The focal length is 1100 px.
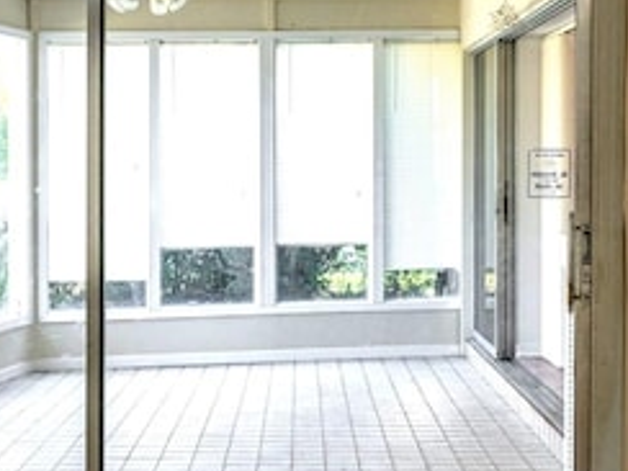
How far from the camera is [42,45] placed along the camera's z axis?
10.3ft

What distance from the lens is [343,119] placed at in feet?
17.1

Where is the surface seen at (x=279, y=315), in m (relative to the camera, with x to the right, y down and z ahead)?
(-0.13, 0.28, 3.94)

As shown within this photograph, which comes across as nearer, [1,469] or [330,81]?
[1,469]

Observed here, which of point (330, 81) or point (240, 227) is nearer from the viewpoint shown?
point (240, 227)

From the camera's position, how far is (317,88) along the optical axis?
16.3 feet

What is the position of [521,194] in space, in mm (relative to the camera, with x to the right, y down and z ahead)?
(823, -167, 4451)

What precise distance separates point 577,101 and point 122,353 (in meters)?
1.49

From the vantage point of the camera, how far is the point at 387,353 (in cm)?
443

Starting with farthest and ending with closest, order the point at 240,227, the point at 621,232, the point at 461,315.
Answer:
1. the point at 461,315
2. the point at 240,227
3. the point at 621,232

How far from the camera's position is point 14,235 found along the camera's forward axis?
10.7ft

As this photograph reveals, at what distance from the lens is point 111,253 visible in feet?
10.3

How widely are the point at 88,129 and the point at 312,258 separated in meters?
1.61

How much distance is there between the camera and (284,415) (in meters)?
3.75

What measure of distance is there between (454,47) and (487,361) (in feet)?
5.23

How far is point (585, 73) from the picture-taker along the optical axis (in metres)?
2.82

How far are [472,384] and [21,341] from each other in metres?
1.93

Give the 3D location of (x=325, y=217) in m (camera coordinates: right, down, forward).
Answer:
(0.05, -0.08, 4.83)

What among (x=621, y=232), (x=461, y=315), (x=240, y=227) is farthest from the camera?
(x=461, y=315)

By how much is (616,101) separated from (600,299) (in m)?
0.50

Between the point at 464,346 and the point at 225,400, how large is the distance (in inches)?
58.4

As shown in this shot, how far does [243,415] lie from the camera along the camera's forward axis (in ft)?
12.0
